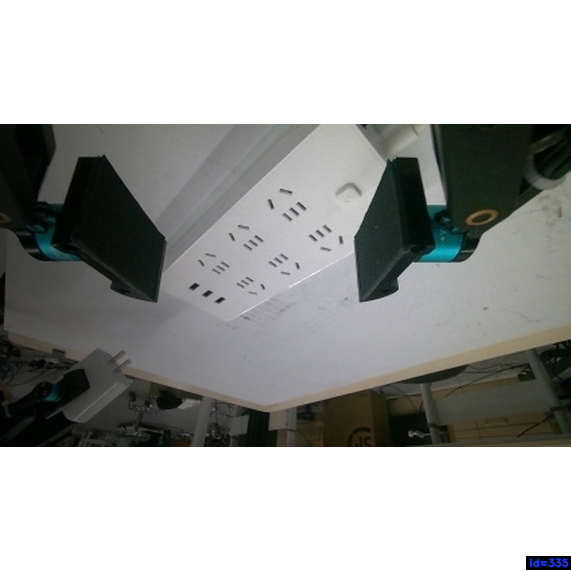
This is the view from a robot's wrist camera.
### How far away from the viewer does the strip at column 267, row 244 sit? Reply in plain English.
The strip at column 267, row 244 lies at roughly 21.5 centimetres from the camera.

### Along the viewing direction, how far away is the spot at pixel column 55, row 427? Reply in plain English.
In this image, the depth of the spot at pixel column 55, row 427 is roughly 27.0 centimetres.

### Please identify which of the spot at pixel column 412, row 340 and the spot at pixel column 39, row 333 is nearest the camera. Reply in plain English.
Of the spot at pixel column 39, row 333 and the spot at pixel column 412, row 340, the one nearer the lens is the spot at pixel column 412, row 340.

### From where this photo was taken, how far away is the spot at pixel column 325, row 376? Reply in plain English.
Seen from the camera, the spot at pixel column 325, row 376 lies at a depth of 50.4 centimetres.

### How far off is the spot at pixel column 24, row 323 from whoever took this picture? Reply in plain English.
The range from the camera to the spot at pixel column 24, row 323 is 42.6 centimetres.

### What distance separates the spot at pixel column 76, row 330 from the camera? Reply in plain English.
From where the picture was taken, the spot at pixel column 76, row 330 is about 43.2 centimetres away.

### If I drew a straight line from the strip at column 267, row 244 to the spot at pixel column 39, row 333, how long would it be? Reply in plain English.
The strip at column 267, row 244 and the spot at pixel column 39, row 333 are 45.1 centimetres apart.

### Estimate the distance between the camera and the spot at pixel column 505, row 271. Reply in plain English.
The estimated depth of the spot at pixel column 505, row 271 from the camera is 26.5 centimetres.

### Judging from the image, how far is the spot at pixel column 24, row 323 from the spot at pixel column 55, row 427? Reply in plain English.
The direct distance between the spot at pixel column 24, row 323 and the spot at pixel column 55, row 427 works out to 24.2 centimetres.

